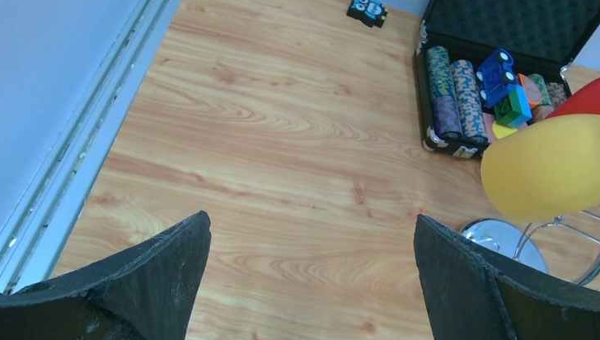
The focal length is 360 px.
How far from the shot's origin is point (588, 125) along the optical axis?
240mm

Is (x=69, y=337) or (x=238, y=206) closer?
(x=69, y=337)

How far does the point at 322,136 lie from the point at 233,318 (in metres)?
0.271

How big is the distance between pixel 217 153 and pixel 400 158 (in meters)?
0.264

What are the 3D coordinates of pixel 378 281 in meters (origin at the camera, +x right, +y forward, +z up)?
(0.098, 0.433, -0.138)

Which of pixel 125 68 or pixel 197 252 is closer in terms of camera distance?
pixel 197 252

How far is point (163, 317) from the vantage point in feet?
0.342

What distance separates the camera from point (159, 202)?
0.430m

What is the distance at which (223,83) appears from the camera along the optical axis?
0.529m

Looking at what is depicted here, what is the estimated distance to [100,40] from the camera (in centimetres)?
53.1

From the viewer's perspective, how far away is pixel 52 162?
46.0 centimetres

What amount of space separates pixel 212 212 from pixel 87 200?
0.140m

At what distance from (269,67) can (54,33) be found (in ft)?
0.905

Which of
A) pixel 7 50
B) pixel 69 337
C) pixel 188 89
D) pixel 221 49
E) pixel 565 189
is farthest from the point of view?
pixel 221 49

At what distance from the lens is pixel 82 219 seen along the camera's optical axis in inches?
15.91

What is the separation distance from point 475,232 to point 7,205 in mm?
581

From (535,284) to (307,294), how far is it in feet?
1.170

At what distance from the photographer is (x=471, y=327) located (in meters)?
0.093

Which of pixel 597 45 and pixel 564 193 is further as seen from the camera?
pixel 597 45

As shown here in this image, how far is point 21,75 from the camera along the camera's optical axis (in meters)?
0.398

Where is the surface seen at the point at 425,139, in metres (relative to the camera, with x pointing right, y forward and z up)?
(0.190, 0.531, 0.045)

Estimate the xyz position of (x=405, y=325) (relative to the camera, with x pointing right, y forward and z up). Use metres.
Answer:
(0.126, 0.414, -0.185)

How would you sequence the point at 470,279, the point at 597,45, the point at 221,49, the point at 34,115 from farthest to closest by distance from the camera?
1. the point at 597,45
2. the point at 221,49
3. the point at 34,115
4. the point at 470,279
